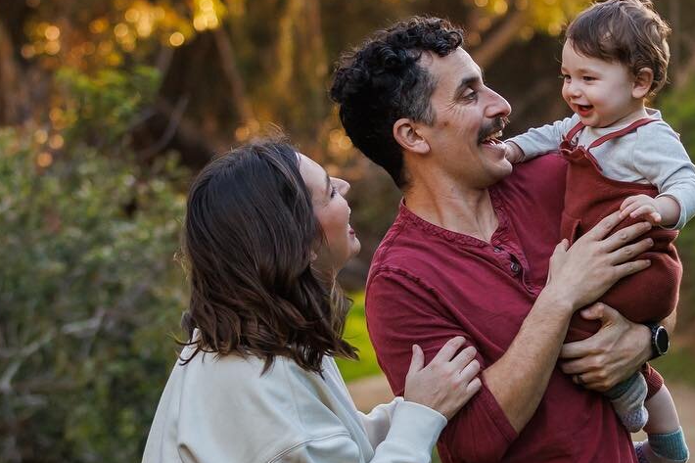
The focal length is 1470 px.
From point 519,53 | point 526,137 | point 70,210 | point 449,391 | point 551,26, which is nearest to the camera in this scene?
point 449,391

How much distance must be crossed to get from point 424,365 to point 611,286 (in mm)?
420

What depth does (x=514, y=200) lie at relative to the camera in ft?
10.6

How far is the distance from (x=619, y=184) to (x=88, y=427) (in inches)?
198

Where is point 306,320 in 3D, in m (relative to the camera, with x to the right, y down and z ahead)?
(-0.07, 0.16, 2.74)

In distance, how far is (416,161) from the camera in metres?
3.12

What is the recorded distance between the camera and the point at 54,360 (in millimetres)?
7708

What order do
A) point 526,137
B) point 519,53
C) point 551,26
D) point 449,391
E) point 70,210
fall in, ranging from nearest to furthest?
point 449,391
point 526,137
point 70,210
point 551,26
point 519,53

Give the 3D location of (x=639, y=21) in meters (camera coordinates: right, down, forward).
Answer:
(0.64, -0.46, 3.20)

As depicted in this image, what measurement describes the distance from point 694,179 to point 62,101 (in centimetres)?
790

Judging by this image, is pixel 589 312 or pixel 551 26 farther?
pixel 551 26

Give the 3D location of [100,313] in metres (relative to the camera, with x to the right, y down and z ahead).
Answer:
(-1.26, 0.42, 7.69)

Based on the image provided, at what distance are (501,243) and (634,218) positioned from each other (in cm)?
29

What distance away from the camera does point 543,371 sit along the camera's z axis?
281cm

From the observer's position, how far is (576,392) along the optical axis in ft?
9.73

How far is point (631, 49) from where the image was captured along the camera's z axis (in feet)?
10.4

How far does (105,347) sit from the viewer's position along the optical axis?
783 cm

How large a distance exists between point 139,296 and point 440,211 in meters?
5.00

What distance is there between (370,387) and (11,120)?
4.39 m

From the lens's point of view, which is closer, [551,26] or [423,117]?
[423,117]

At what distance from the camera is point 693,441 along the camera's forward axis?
402 inches

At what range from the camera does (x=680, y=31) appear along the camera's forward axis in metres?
21.4

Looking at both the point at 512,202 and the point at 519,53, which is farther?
the point at 519,53
